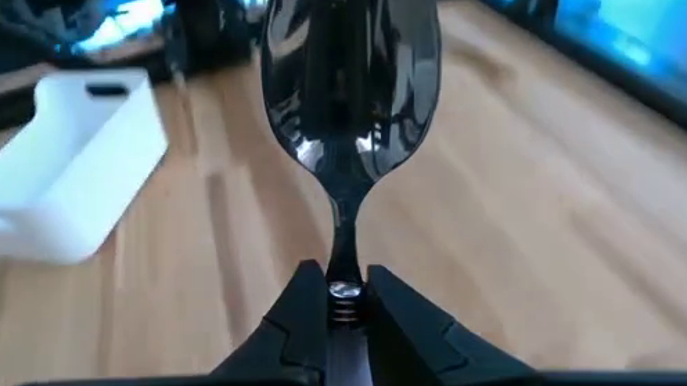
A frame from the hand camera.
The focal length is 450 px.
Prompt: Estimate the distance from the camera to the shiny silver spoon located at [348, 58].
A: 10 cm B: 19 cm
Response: A

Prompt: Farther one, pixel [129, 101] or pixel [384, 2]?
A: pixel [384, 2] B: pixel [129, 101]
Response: B

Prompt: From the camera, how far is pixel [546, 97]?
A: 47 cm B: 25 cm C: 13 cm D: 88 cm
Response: A

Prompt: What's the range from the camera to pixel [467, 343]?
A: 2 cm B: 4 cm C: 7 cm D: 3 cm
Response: C

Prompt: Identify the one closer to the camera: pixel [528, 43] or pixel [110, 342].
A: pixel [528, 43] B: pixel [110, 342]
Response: B

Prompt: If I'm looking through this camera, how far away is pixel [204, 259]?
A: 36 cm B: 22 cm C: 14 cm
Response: A

